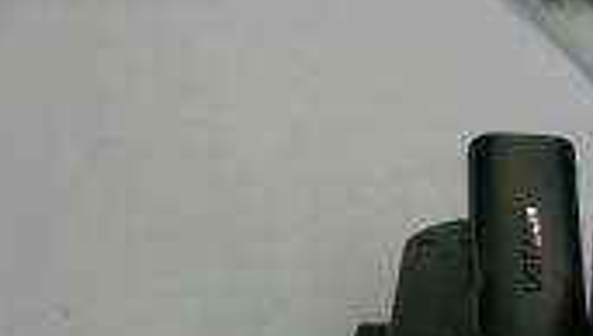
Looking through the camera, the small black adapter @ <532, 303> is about 86 mm away.
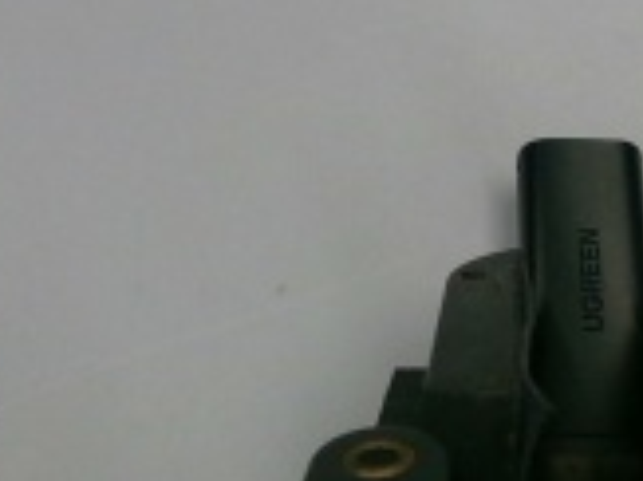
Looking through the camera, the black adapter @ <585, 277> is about 90 mm away.
